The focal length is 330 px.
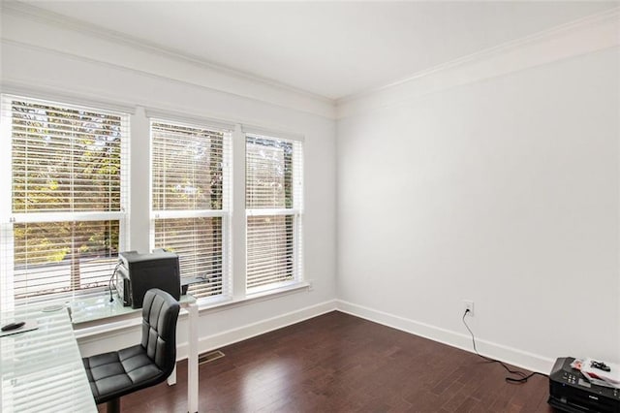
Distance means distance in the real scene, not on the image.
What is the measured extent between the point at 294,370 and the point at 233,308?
912mm

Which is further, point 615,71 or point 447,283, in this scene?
point 447,283

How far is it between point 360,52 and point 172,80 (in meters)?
1.65

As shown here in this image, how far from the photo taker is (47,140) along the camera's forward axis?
2330 millimetres

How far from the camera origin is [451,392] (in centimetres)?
241

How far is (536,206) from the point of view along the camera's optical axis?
2697 mm

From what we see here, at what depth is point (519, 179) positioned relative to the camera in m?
2.78

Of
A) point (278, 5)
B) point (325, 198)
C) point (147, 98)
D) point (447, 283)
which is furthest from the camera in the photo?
point (325, 198)

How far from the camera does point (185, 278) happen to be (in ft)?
8.43

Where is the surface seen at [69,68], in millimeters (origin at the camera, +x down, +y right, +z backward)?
(-996, -1737, -2400)

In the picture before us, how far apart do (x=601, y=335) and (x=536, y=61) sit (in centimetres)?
214

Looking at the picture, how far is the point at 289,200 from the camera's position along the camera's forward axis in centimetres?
391

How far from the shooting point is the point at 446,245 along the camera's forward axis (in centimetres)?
327

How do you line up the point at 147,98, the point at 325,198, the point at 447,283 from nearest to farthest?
the point at 147,98 → the point at 447,283 → the point at 325,198

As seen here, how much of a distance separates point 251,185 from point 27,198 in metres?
1.82

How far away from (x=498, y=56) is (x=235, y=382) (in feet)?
11.3

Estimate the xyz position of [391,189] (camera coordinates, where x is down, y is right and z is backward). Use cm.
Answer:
(-19, 91, -371)

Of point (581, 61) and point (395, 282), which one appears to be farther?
point (395, 282)

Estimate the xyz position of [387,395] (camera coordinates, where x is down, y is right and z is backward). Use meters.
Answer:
(1.36, 0.56, -2.39)

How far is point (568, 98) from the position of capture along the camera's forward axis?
2.56 metres

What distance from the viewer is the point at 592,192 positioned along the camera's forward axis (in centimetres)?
246

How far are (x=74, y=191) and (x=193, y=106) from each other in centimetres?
119

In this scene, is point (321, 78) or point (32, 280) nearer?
point (32, 280)
